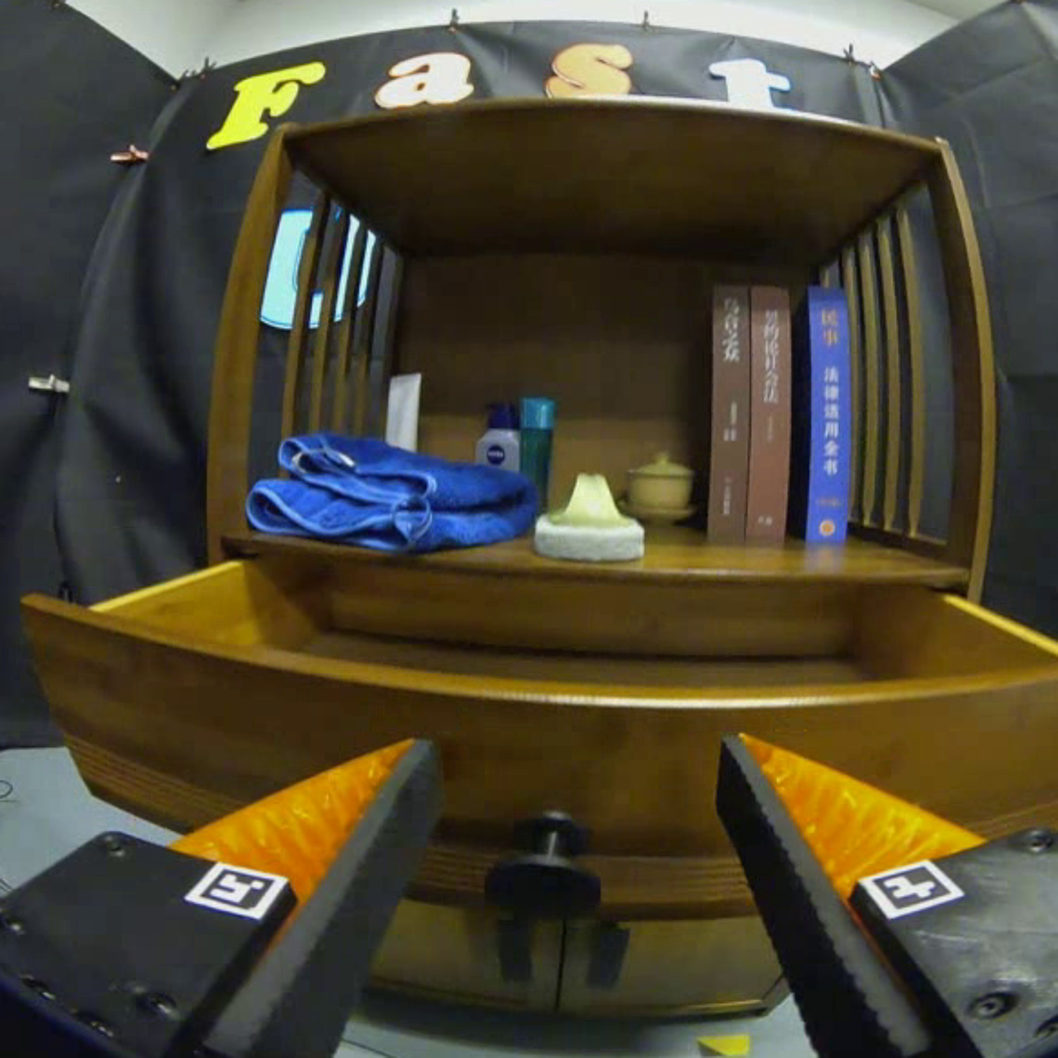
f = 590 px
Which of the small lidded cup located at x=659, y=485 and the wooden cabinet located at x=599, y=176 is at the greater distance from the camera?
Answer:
Seen from the camera, of the small lidded cup located at x=659, y=485 and the wooden cabinet located at x=599, y=176 the further one is the small lidded cup.
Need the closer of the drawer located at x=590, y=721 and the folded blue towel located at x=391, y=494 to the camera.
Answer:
Of the drawer located at x=590, y=721 and the folded blue towel located at x=391, y=494, the one in front from the camera's view is the drawer.
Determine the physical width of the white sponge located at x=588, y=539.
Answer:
The white sponge located at x=588, y=539 is approximately 2.5 in in width.
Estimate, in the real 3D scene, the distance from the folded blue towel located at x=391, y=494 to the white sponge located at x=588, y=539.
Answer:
Taking depth into account, the folded blue towel located at x=391, y=494 and the white sponge located at x=588, y=539 are 5.7 in apart.
